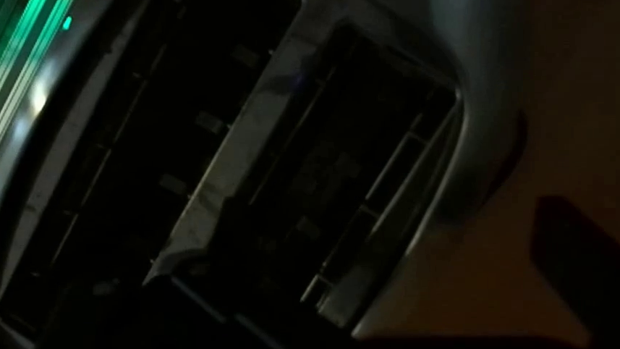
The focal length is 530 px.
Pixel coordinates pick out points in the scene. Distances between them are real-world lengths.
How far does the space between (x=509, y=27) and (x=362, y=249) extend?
0.241ft

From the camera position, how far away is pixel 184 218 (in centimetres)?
16.3

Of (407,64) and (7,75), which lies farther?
(7,75)

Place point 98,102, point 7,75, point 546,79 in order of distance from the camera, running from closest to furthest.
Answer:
point 98,102
point 546,79
point 7,75

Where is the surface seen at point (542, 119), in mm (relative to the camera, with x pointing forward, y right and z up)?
(304, 131, 32)

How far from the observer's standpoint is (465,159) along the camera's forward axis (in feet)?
0.476

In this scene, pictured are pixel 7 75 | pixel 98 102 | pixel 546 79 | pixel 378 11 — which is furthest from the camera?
pixel 7 75

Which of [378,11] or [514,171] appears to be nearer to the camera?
[378,11]

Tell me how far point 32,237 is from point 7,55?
349mm

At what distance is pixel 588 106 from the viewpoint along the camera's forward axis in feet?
0.978

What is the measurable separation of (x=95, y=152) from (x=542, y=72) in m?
0.243

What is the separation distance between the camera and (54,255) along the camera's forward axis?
0.183 m

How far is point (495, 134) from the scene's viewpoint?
0.479 ft

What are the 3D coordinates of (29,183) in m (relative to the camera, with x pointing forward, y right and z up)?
(0.163, -0.088, -0.003)

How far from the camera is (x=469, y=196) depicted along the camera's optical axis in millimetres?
153

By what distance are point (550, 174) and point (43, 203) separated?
26.4cm

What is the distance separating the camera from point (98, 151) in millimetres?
172

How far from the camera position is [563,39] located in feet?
0.967

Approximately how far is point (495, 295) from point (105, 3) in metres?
0.274

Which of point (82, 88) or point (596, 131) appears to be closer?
point (82, 88)

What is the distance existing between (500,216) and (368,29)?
0.209 m

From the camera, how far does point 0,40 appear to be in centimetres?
44.8

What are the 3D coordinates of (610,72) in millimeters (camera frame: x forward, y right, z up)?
(293, 164, 56)
